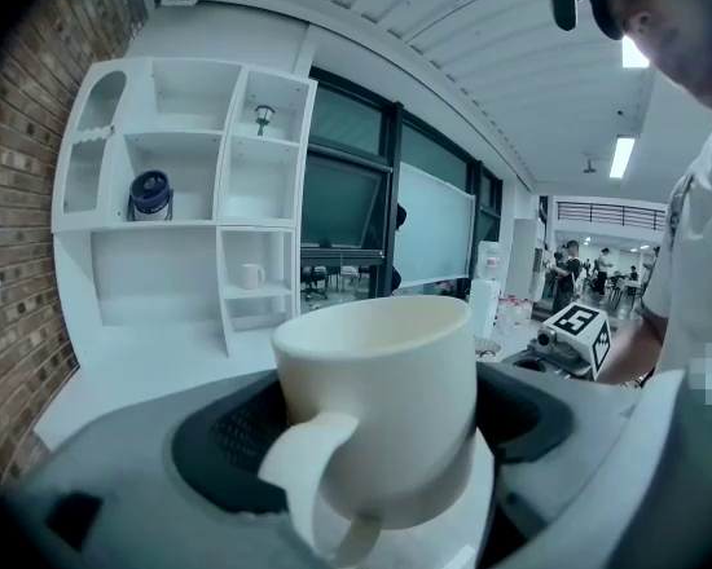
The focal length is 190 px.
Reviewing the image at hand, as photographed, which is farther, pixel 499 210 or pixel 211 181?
pixel 499 210

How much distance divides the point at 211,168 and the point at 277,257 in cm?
52.8

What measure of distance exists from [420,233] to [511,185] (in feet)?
8.171

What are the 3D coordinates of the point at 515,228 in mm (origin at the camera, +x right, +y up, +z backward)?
(2780, 976, -2687)

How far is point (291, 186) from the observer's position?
2.410ft

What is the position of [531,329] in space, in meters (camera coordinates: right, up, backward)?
(2.762, -0.754, -2.378)

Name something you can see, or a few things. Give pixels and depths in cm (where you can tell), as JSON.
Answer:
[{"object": "cup", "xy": [378, 400], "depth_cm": 5.0}, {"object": "shelf", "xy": [184, 257]}]

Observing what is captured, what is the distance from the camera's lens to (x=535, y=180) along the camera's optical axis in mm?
2834

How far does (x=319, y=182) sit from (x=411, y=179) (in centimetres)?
101.0

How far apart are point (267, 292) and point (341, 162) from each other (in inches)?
47.22

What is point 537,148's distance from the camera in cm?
178.4

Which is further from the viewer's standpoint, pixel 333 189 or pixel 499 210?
pixel 499 210

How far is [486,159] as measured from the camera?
7.298 ft

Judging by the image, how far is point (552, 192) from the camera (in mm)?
2710

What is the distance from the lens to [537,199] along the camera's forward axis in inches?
141.36

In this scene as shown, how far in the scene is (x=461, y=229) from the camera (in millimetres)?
2443

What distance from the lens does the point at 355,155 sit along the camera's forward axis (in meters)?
1.361

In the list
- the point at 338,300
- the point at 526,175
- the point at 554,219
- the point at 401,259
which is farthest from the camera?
the point at 554,219
